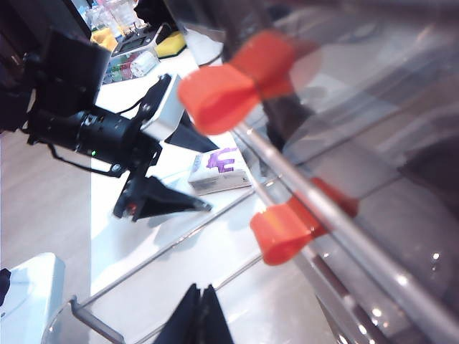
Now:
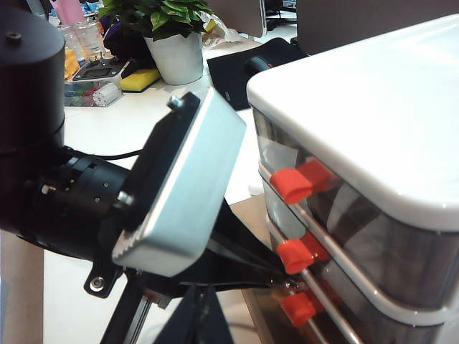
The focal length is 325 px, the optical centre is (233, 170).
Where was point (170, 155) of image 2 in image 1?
moved
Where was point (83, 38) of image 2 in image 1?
[117, 14]
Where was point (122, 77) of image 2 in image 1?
[157, 42]
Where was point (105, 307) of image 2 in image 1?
[151, 279]
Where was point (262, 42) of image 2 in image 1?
out of view
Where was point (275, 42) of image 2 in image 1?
out of view
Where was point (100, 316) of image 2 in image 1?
[145, 289]
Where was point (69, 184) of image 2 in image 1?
moved
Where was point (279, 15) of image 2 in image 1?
out of view
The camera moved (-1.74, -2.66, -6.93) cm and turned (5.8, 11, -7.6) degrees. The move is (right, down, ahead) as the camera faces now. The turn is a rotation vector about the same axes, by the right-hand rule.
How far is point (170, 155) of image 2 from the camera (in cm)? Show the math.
Same point in image 1: it moved, so can't triangulate
Estimated depth ≈ 12.3 cm
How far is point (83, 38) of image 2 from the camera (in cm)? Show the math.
Same point in image 1: (117, 14)
Lens distortion: small
Corrected for the turn = (117, 14) rotated by (-5.8, -11, 7.6) degrees = (70, 23)
Disparity in y = 23 − 38 = -15 px
Pixels from centre = 23 − 170 = -147 px
Depth = (focal length × move down − pixels from centre × move ahead) ÷ disparity = (325 × (-2.66) − (-147) × (-6.93)) ÷ (-15) = (-864.5 − 1018.71) ÷ (-15) = -1883.21 ÷ (-15) = 125.5 cm
